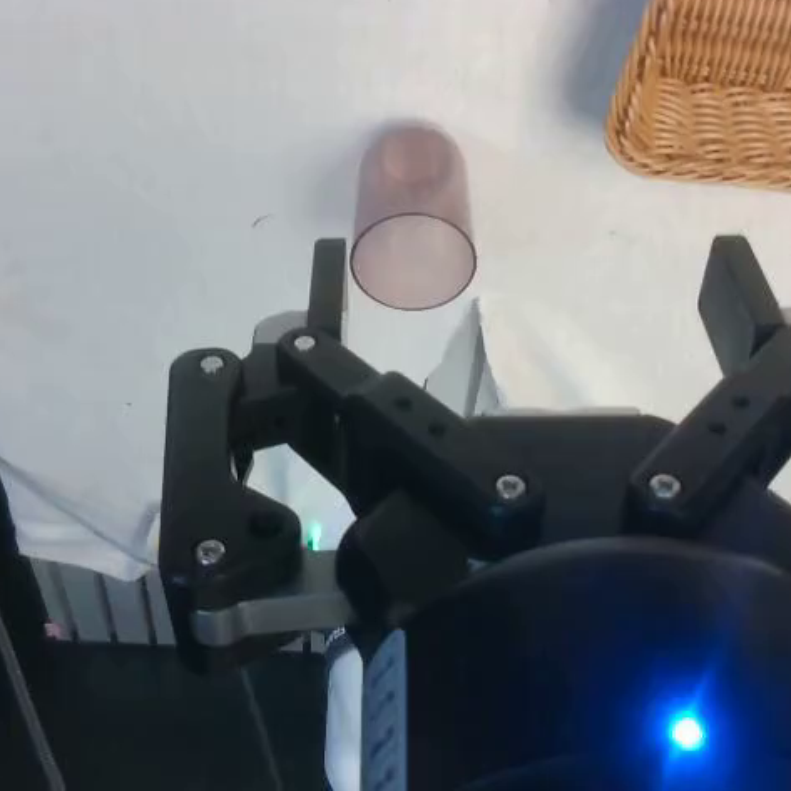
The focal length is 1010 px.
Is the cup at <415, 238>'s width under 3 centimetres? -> no
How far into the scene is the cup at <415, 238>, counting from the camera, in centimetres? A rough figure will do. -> 54 centimetres
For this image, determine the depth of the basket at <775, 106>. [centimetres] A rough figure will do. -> 56 centimetres
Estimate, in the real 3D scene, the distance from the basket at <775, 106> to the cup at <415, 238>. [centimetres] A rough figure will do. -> 21 centimetres
